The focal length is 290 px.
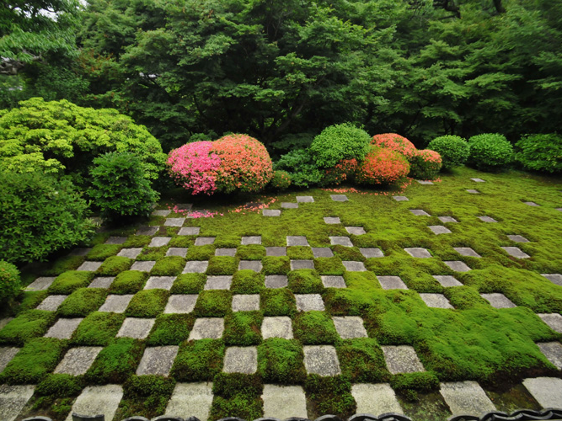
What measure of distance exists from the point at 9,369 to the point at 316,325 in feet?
10.2

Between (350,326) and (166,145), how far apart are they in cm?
739

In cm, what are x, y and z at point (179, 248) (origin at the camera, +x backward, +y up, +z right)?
(-501, -67, -177)

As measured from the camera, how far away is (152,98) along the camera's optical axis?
8.18 m

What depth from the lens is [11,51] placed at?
18.4 ft

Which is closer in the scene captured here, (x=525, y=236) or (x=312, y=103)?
(x=525, y=236)

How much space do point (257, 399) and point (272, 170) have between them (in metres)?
5.48

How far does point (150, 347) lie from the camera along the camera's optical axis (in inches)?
121

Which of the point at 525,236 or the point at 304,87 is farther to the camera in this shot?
the point at 304,87

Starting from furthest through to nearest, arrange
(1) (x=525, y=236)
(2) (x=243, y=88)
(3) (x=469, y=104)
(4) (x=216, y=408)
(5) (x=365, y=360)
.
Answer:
(3) (x=469, y=104)
(2) (x=243, y=88)
(1) (x=525, y=236)
(5) (x=365, y=360)
(4) (x=216, y=408)

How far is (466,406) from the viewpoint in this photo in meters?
2.64

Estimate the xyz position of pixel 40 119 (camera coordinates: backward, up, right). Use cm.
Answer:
(-553, 179, -474)

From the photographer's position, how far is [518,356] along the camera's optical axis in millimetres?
3102

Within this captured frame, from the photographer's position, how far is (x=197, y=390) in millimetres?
2651

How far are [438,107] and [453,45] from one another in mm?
2808

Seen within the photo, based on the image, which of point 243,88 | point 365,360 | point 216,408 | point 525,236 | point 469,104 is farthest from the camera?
point 469,104

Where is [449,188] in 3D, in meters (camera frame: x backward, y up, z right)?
(-8.31, 0.62, 4.63)

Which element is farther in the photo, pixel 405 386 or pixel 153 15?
pixel 153 15

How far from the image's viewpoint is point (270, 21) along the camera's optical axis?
26.3 feet

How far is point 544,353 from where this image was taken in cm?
322

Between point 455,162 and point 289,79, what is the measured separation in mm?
5923

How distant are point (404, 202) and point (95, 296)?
6598 mm

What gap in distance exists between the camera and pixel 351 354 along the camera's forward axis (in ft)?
9.97
